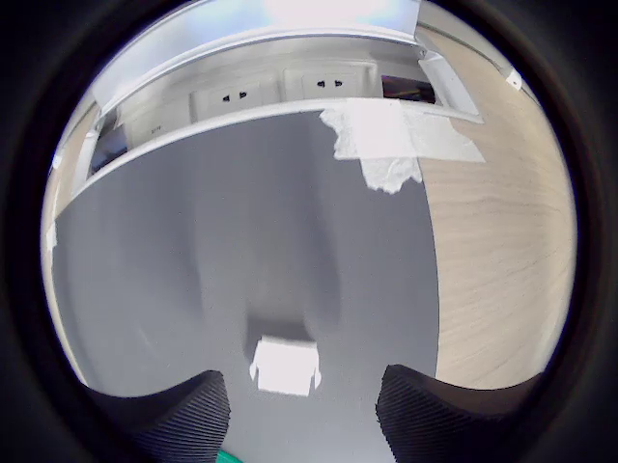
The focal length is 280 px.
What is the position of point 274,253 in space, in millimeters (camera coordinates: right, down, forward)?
(-15, 6, 115)

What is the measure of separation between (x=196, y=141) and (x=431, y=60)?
183mm

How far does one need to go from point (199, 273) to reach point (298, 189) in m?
0.058

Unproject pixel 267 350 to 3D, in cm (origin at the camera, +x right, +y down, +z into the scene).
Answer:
(-1.8, 4.5, 10.0)

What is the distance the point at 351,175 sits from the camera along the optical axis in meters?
0.119

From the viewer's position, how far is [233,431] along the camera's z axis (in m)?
0.105

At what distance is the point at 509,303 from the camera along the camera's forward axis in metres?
0.116

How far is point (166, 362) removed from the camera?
0.355 feet

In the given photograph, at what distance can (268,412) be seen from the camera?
108 millimetres

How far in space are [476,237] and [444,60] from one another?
150 millimetres

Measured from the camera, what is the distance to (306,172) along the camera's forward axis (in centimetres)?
11.8

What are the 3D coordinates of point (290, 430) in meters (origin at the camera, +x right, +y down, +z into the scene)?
(-0.012, 0.104, 0.106)

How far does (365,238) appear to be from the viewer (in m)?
0.117

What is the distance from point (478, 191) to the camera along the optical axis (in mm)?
122

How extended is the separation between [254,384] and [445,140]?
16.2 cm

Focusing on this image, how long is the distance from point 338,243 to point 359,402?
0.082 metres

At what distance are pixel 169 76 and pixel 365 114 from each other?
0.168 meters

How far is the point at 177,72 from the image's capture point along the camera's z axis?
0.145 metres
